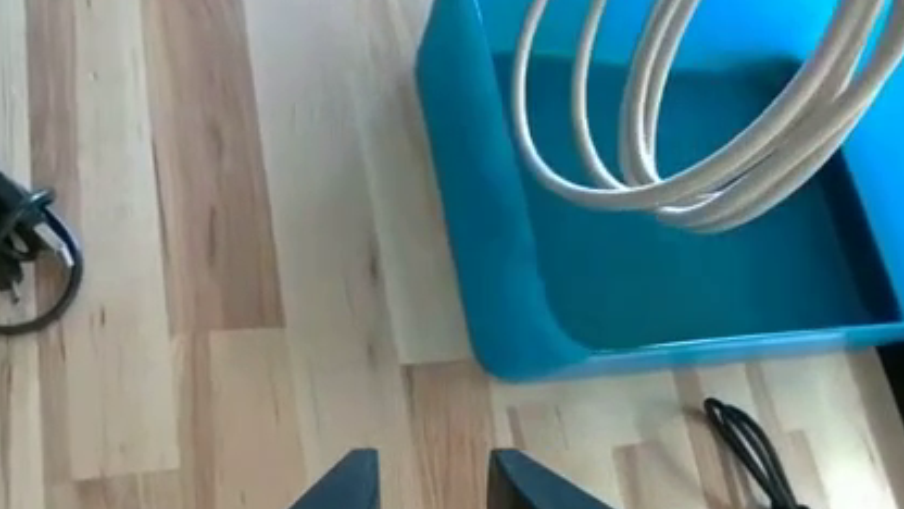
Input: The blue bin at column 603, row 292: left or right of the hand? Return JSON.
Output: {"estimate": "right"}
Input: fingertips to the blue bin, forward component along the tool axis only (inches)? A rough figure will do. Return JSON.
Output: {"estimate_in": 9}
